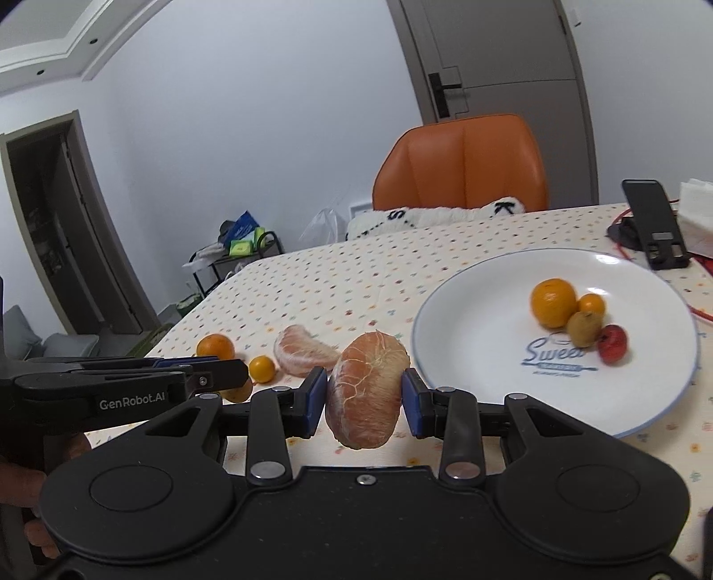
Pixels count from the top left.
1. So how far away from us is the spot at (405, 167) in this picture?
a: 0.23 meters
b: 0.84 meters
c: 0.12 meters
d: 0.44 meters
b: 0.84 meters
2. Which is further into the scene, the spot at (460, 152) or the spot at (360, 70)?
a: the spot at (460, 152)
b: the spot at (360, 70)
b: the spot at (360, 70)
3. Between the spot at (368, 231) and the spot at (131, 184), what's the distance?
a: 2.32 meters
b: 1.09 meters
a: 2.32 meters
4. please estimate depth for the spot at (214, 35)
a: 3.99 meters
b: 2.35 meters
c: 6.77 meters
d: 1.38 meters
d: 1.38 meters
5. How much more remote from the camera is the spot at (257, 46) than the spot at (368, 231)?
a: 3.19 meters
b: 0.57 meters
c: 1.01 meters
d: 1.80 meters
b: 0.57 meters
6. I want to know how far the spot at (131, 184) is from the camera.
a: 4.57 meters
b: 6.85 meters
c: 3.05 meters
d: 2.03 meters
d: 2.03 meters
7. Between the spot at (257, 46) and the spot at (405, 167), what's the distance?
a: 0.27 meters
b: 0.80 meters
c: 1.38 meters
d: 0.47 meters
c: 1.38 meters
